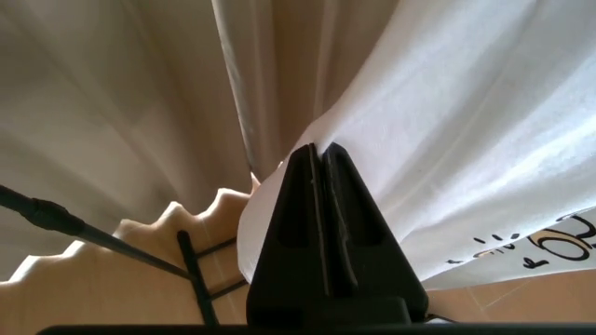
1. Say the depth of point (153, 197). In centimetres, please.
109.5 cm
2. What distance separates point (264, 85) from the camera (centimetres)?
75.1 cm
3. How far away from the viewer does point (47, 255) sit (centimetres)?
114.3 cm
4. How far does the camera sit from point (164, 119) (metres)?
0.719 m
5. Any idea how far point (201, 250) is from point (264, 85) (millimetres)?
745 mm
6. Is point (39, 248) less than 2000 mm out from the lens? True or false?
true
